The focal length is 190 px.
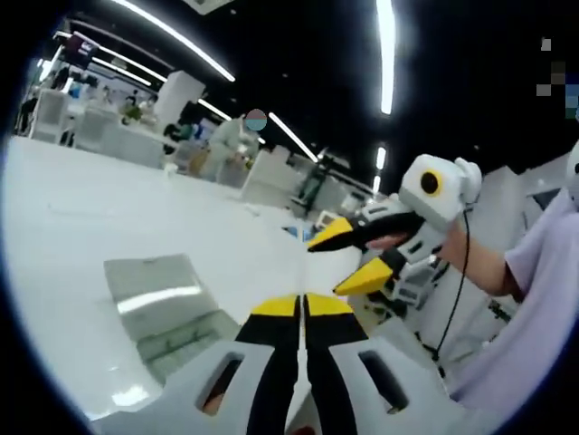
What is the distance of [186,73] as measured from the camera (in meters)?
3.81

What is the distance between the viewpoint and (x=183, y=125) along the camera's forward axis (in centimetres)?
312.9

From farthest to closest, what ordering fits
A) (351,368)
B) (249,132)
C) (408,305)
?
(408,305)
(249,132)
(351,368)

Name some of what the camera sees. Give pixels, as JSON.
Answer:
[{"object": "clear fixture", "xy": [162, 304]}]

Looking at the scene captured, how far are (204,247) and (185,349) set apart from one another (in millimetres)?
344

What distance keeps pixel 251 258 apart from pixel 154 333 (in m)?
0.44

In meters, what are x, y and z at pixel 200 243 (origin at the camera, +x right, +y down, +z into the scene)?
(-0.285, 0.095, 0.514)

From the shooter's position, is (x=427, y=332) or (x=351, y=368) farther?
(x=427, y=332)

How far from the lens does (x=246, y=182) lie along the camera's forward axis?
4.006 feet

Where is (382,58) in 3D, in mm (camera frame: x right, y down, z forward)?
(857, -1531, 1339)

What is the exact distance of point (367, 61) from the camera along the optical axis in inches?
74.62

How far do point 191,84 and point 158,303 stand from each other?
5.99m

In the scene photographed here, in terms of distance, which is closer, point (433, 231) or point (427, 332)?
point (433, 231)

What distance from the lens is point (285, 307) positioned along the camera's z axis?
0.298 feet

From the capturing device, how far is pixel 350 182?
5.43 meters

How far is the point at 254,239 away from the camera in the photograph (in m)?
0.78

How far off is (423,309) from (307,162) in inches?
185.76

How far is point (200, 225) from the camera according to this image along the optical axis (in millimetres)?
625
